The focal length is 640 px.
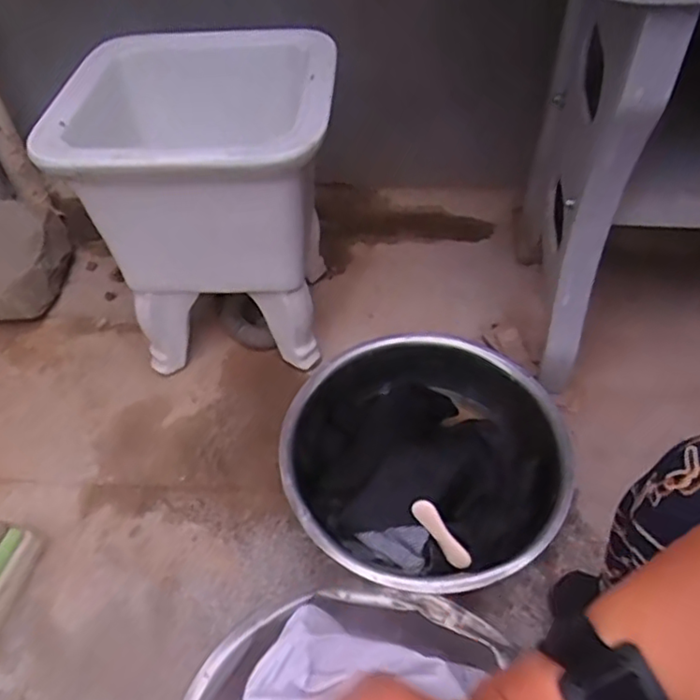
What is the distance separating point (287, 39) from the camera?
82.1cm

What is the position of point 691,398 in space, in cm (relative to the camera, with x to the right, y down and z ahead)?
(47.2, 6.7, 88.1)

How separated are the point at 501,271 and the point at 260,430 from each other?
466 millimetres

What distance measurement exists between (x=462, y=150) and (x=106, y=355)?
0.760m

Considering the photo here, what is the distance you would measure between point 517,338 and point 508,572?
386 mm

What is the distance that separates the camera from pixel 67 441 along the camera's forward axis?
916mm

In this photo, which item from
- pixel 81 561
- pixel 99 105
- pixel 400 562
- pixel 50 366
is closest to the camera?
pixel 400 562

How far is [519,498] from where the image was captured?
70.9cm

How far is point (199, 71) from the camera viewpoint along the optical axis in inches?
34.11

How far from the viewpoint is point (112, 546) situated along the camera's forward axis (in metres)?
0.805

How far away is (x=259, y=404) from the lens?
36.85 inches

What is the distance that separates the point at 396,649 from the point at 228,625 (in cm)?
21.7

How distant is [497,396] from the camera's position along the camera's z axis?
85.6 cm

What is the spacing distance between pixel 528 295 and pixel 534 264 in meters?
0.059

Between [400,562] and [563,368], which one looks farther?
[563,368]

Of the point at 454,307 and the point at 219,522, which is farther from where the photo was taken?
the point at 454,307

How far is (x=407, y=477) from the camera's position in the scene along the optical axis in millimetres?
702

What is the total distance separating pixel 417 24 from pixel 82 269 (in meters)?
0.717

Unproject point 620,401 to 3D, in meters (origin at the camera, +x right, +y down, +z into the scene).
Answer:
(0.375, 0.071, 0.880)

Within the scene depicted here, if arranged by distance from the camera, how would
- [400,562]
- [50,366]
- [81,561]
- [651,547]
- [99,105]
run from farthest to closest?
[50,366], [99,105], [81,561], [400,562], [651,547]

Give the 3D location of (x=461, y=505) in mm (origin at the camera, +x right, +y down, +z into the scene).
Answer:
(122, 170, 695)

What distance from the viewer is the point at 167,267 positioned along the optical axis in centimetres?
79.8
